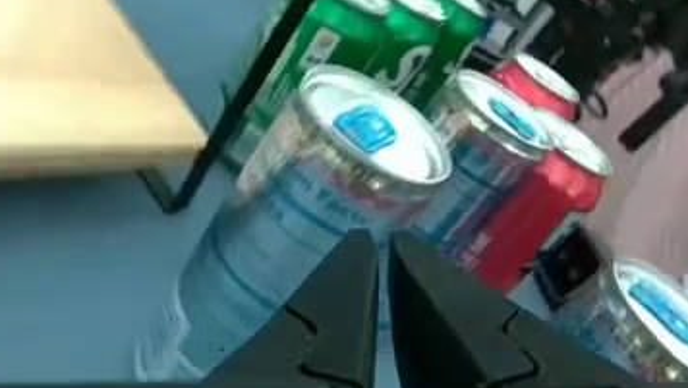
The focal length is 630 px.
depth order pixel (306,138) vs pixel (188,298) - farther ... pixel (188,298)
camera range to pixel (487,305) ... 7.7 cm
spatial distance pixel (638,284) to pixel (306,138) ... 13.0 cm
